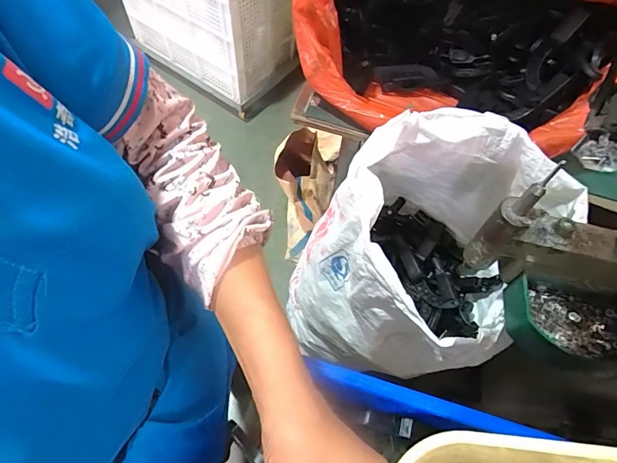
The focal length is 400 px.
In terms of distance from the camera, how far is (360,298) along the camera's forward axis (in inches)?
21.19

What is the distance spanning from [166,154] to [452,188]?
577 mm

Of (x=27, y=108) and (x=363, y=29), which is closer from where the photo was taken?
(x=27, y=108)

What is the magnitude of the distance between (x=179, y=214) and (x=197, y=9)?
4.085 ft

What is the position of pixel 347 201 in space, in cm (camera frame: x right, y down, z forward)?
(6.3, -4.8, 64.6)

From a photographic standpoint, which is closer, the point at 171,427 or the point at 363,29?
the point at 171,427

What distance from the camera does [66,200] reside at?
0.193m

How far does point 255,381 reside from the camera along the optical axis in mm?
261

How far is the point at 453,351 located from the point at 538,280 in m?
0.133

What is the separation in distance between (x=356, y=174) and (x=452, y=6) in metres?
0.330

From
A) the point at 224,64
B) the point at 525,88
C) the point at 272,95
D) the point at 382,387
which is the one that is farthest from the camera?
the point at 272,95

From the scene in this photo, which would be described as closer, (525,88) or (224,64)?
(525,88)

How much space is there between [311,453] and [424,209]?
0.689m

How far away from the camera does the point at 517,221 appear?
0.409 metres

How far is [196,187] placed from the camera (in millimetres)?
287

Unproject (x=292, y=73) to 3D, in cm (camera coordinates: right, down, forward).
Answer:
(-6.4, -61.5, 154.9)

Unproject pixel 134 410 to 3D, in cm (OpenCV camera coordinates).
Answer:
(-11.6, 11.9, 26.5)

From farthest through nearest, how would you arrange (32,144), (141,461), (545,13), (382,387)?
(545,13), (382,387), (141,461), (32,144)

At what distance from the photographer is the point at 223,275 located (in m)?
0.282

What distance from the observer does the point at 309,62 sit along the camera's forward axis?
0.663 m

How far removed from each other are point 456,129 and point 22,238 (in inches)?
22.02

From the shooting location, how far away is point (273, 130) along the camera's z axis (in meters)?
1.744

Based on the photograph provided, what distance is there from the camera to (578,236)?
0.413m
